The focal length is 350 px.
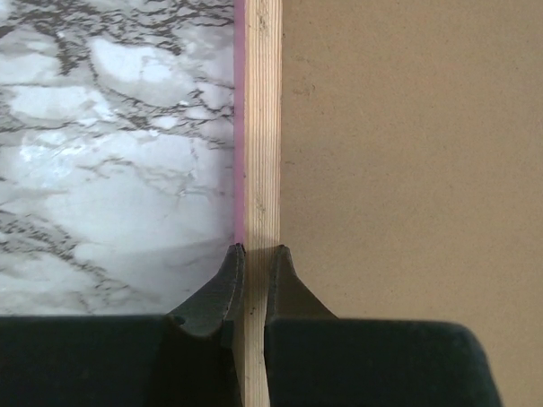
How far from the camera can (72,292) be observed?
14.1cm

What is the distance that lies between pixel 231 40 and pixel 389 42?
78 mm

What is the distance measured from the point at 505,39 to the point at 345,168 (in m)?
0.120

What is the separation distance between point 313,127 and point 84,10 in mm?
102

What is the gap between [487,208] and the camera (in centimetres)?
19.7

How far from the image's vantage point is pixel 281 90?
5.78 inches

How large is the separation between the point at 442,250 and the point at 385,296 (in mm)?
42

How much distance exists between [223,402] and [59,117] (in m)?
0.122

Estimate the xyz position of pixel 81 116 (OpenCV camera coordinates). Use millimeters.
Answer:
(-74, -33, 137)

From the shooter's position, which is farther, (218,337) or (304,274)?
(304,274)

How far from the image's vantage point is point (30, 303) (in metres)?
0.137

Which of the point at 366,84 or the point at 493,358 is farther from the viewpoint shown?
the point at 493,358

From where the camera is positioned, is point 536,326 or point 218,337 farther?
point 536,326

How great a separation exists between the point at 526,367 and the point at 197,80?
0.849ft

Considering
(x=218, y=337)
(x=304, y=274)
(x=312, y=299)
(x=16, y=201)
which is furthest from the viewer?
(x=304, y=274)

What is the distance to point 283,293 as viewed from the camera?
9.3 centimetres

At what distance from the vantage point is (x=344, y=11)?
0.537ft

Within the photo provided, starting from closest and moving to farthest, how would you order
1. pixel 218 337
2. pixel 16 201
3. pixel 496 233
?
pixel 218 337 → pixel 16 201 → pixel 496 233

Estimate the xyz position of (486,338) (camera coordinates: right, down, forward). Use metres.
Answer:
(0.129, 0.081, 0.206)

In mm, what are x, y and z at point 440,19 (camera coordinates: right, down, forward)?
(86, -95, 178)

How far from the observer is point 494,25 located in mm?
188

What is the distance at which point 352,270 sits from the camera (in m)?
0.176

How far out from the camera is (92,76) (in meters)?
0.137
